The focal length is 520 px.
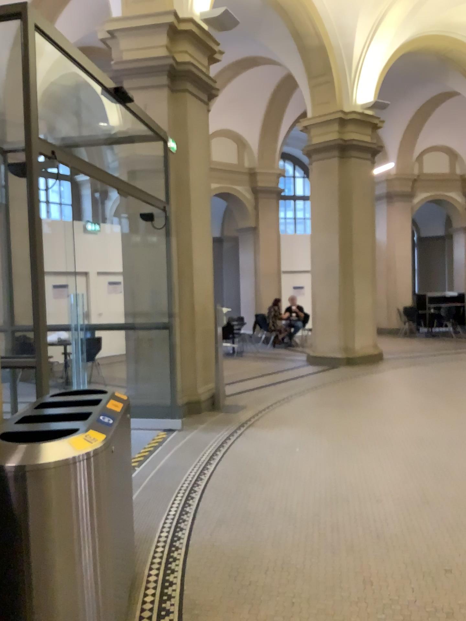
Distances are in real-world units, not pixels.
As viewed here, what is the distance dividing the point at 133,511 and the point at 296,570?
1.28 m

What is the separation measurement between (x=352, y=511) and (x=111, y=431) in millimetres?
1922

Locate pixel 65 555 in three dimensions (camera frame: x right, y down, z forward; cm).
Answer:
(-60, 87, 185)

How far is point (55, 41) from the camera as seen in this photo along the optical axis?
3.47 m

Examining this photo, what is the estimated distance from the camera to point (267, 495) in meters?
3.86

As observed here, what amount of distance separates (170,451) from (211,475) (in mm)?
761

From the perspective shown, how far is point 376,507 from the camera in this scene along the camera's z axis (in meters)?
3.60

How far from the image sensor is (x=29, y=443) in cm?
192

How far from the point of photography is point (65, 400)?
2.62m

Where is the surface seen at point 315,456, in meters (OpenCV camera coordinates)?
(0.73, 1.31, 4.66)

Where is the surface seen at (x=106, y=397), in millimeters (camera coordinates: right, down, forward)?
(-652, 458, 2691)

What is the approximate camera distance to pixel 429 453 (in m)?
4.62

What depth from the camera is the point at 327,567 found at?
2.86 meters

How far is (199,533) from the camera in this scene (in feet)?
10.8

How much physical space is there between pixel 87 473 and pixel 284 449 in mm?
3213

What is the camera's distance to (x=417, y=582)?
2.72 metres
